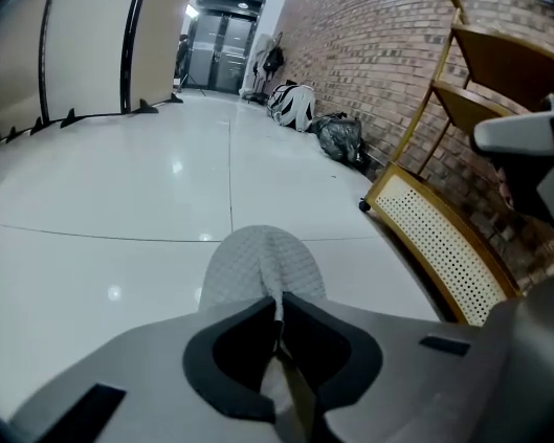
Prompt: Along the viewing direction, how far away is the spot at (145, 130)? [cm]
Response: Around 54.2 cm.

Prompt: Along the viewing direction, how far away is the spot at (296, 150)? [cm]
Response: Around 81.6 cm.

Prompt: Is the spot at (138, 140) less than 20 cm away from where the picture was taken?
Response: No.

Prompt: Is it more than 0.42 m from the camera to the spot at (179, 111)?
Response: Yes.

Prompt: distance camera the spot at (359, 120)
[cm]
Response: Around 75.8 cm.

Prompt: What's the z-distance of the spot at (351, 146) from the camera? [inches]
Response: Around 31.0 in.

